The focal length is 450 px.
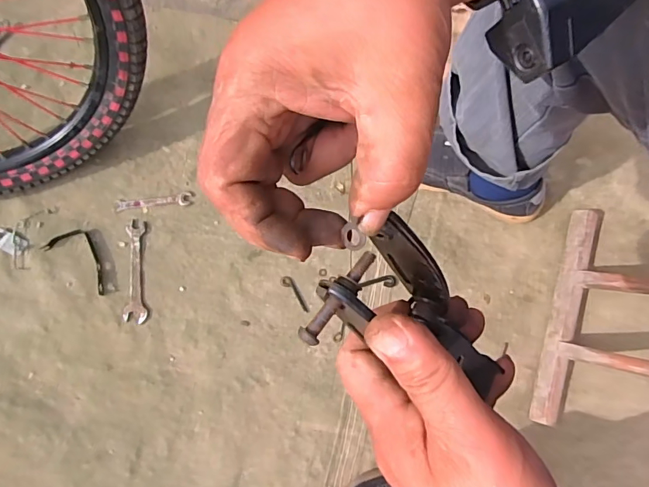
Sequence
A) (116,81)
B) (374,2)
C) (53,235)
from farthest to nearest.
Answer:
(53,235)
(116,81)
(374,2)

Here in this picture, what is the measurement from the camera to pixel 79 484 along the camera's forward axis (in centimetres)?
56.6

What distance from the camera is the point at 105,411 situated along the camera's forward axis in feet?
1.96

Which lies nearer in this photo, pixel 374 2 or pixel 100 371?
pixel 374 2

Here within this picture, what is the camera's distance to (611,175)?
69.5cm

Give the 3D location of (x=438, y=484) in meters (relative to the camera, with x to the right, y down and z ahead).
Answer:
(0.043, 0.090, 0.167)

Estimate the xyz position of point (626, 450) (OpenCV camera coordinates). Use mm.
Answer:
(428, 293, 631)

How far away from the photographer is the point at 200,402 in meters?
0.61

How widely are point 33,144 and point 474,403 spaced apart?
2.240 feet

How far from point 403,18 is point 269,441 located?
583 mm

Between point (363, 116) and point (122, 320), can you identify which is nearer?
point (363, 116)

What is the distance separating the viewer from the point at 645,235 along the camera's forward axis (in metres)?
0.69

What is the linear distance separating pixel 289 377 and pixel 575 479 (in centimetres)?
41.9

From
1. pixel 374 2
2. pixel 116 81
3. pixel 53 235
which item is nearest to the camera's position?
pixel 374 2

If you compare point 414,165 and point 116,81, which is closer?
point 414,165

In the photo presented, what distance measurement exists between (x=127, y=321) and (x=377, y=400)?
51.8cm

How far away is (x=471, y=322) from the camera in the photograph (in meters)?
0.26

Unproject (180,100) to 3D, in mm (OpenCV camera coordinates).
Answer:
(-233, -230, 721)

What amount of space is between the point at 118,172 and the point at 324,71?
2.024ft

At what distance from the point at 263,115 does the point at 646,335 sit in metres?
0.75

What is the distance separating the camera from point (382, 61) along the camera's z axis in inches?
5.74

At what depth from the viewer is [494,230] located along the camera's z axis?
2.302ft

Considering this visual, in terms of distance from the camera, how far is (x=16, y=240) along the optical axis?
2.081 ft
